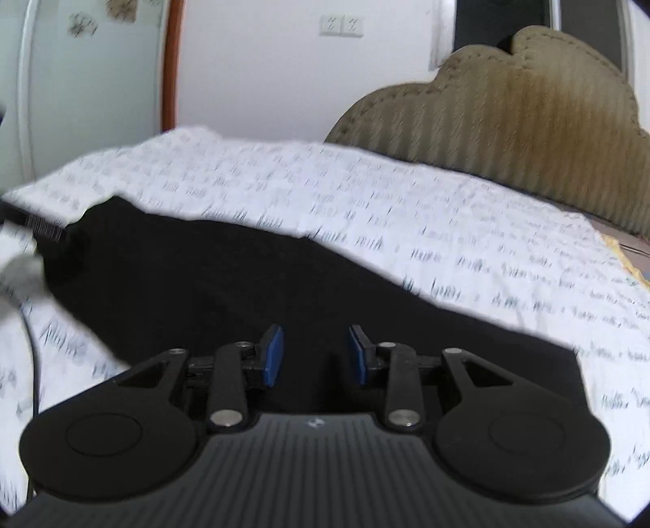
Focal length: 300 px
[request] Tell me the distance between point [258, 134] and the olive padded headboard @ [507, 122].
[A] 20.6cm
[B] 35.3cm
[C] 103.5cm
[D] 60.5cm
[reply] C
[request] Compare the depth of the olive padded headboard @ [507, 122] and point [456, 258]. Which is farther?
[A] the olive padded headboard @ [507, 122]
[B] point [456, 258]
[reply] A
[request] At what distance from the camera does point [187, 181] appear?
[A] 52.4cm
[B] 79.5cm
[reply] A
[request] How distant is point [281, 92] from point [488, 87]?
[A] 136.3cm
[B] 82.9cm
[reply] B
[request] What depth would a depth sensor at the camera report for point [354, 145]?
[A] 32.8cm
[B] 110.7cm
[C] 60.2cm
[reply] B
[request] Work out how far point [488, 87] is from the camera's viewpoint.
[A] 57.8cm
[B] 87.2cm
[reply] B
[request] At what distance from the camera does point [281, 92] appear?
[A] 64.0cm
[B] 109.0cm
[reply] B
